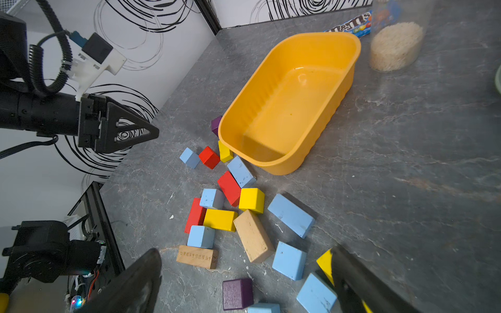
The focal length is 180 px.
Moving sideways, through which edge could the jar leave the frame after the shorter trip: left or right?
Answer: right
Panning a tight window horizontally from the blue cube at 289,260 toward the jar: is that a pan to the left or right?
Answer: right
